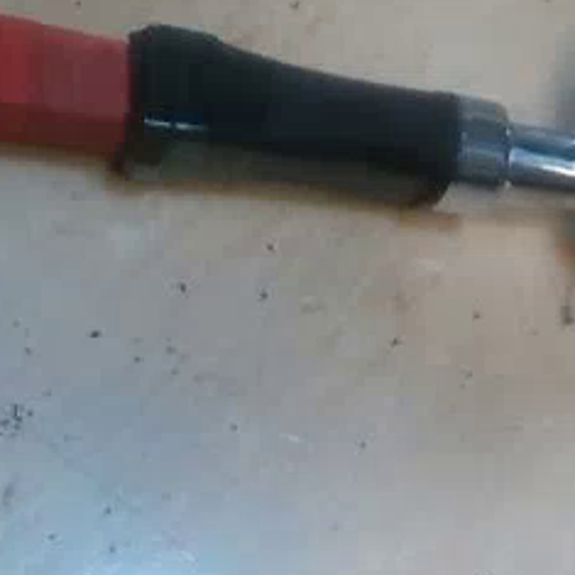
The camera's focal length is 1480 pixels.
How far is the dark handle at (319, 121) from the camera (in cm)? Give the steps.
Real span ≈ 7.1 cm
Endpoints: (132, 90), (458, 144)
Span in pixels = √((458 − 132)² + (144 − 90)²) = 330 px
Distance = focal length × real span ÷ span in pixels = 1480 × 7.1 ÷ 330 = 31.8 cm
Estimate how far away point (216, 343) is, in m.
0.314
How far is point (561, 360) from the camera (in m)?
0.324
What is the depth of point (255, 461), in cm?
30.5
